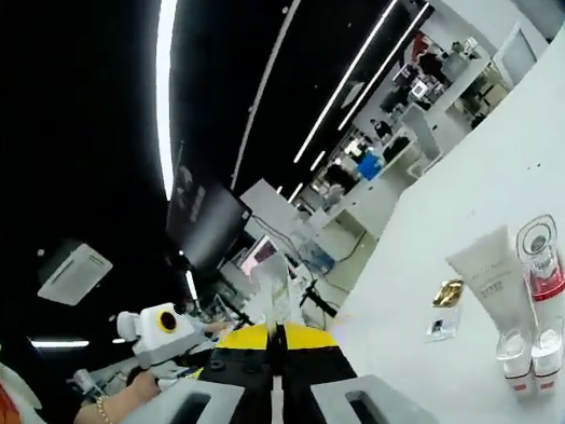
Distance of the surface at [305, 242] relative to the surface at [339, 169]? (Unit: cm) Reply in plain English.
The straight-line distance between the surface at [339, 169] and the surface at [305, 242] is 165.2 centimetres.

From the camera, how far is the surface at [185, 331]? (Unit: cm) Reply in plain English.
The distance from the camera to the surface at [185, 331] is 22.5 centimetres.

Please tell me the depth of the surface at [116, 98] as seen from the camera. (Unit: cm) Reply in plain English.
The surface at [116, 98] has a depth from the camera of 141.8 centimetres.

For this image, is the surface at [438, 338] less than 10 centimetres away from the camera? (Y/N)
N

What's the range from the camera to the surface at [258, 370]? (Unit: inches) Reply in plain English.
In camera coordinates, the surface at [258, 370] has a depth of 2.6 inches.

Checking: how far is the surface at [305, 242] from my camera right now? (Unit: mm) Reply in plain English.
The surface at [305, 242] has a depth from the camera of 4031 millimetres.

